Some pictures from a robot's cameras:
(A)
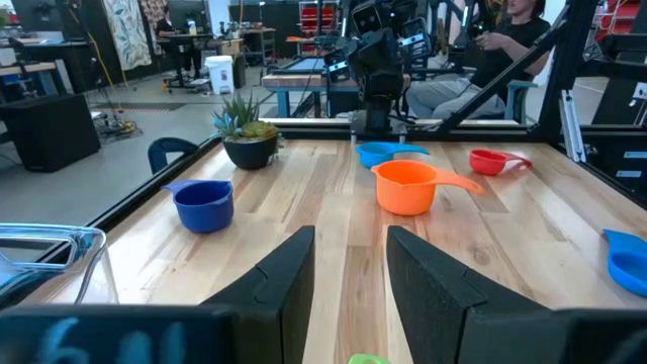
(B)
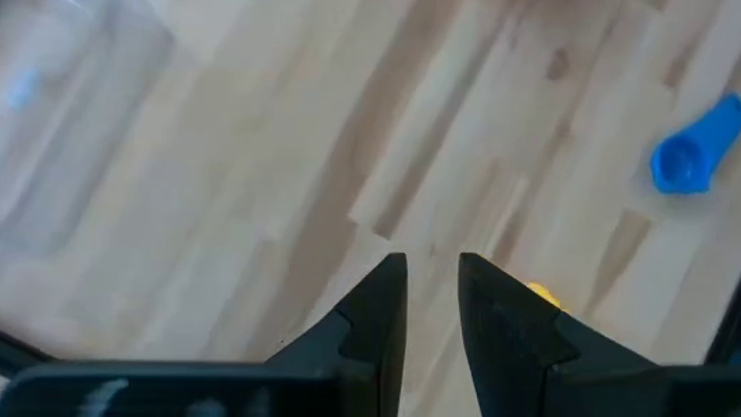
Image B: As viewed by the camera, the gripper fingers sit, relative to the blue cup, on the left.
